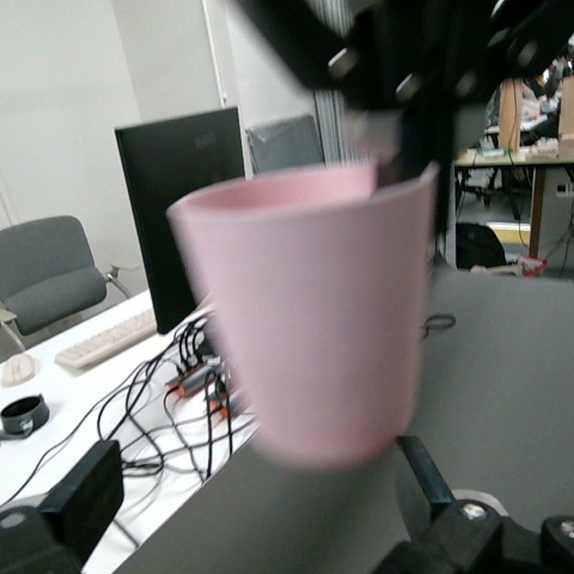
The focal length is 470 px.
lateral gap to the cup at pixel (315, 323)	right by 19 mm
